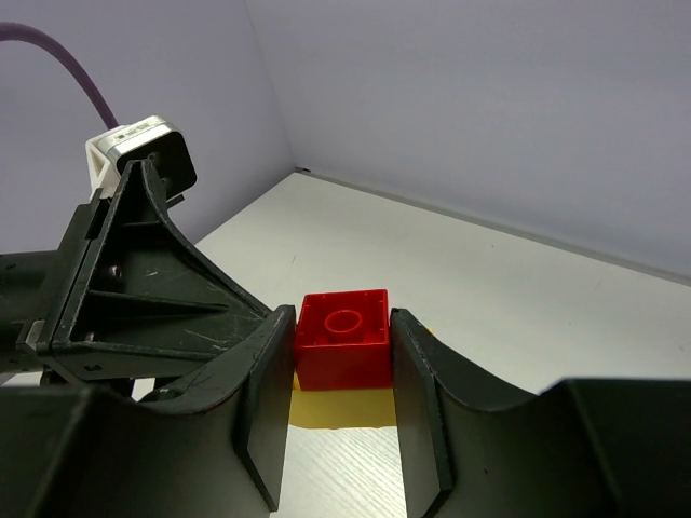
Q: Note to self: check how much farther the surface at (311, 80) is from the camera than the surface at (561, 231).
a) 322 mm
b) 151 mm
A: b
Q: What is the depth value of the surface at (578, 322)?
a) 137 mm
b) 459 mm
c) 251 mm
A: b
Q: Is the surface at (248, 380) nearer than 200 mm to the camera or not?
a) No
b) Yes
A: b
Q: Could you work out the distance between the surface at (311, 80) and the surface at (200, 120)?
a) 285 mm
b) 202 mm
A: b
Q: What's the 3D distance the surface at (561, 231) to the surface at (248, 380)?
a) 579 mm
b) 313 mm
c) 92 mm
d) 170 mm
A: a
Q: For the surface at (200, 120) and the surface at (527, 351), how much farther from the camera is the first?
a) 165 mm
b) 278 mm
A: b
Q: What distance is the surface at (588, 457) from the camera at?
a) 76 mm
b) 115 mm
c) 50 mm
d) 33 mm
A: d
